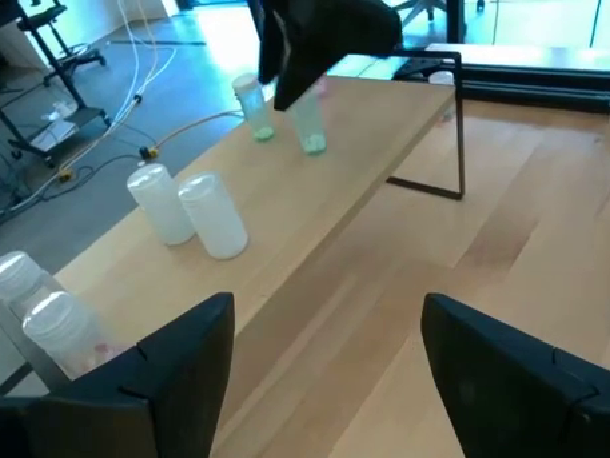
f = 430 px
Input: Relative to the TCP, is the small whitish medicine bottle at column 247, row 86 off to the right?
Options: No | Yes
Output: No
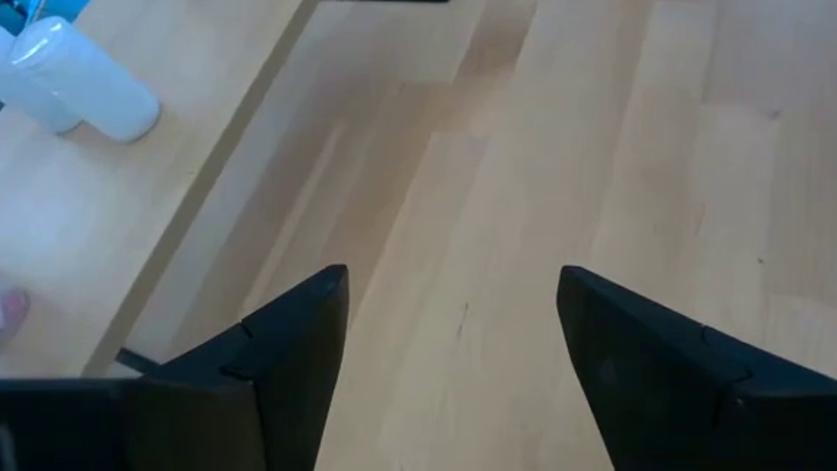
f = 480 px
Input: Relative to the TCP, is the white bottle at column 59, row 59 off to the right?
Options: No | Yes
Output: No
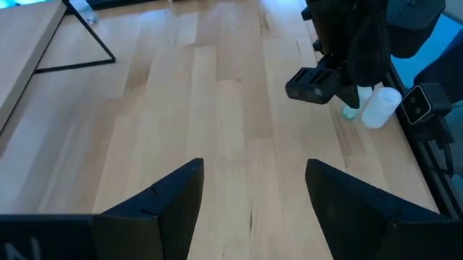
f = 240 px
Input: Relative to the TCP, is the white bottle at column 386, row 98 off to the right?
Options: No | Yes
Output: Yes
